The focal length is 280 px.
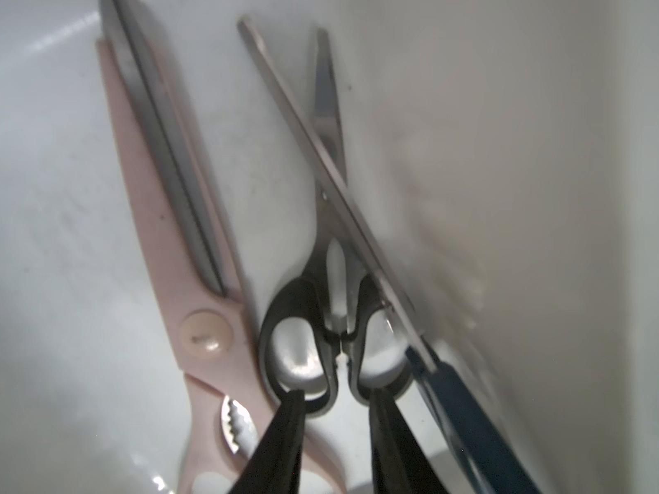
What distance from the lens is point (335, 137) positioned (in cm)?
8.2

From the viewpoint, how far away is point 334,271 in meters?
0.10

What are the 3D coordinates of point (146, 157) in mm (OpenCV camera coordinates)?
(-53, -24, 81)

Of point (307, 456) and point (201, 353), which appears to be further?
point (307, 456)

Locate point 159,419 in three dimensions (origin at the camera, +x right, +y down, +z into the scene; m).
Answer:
(-0.069, 0.066, 0.115)

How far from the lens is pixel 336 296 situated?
98 mm

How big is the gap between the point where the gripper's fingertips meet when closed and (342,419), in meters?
0.03

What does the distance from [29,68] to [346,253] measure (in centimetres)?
9.8

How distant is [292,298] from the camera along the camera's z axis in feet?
0.32

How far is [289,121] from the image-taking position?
0.08 meters

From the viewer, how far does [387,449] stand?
68mm

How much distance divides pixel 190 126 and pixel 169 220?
27mm

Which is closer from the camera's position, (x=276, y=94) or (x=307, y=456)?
(x=276, y=94)

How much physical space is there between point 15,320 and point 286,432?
0.331ft

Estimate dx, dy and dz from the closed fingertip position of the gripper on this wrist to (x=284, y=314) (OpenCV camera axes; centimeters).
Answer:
(-1.9, -2.8, 0.3)

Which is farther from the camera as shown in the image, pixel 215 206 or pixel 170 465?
pixel 170 465

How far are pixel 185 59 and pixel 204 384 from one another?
9.8 cm

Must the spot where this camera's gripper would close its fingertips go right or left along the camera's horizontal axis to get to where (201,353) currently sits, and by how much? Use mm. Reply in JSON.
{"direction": "left", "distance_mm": 47}

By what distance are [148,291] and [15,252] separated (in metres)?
0.04

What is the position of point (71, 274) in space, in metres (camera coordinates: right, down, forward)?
(-0.084, 0.008, 0.092)

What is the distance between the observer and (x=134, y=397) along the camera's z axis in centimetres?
11.0

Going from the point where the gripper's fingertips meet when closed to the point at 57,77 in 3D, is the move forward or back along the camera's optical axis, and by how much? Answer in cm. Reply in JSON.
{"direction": "back", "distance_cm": 2.0}

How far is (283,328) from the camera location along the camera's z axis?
103 millimetres

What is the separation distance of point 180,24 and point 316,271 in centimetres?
7.5

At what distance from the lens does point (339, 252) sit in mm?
95
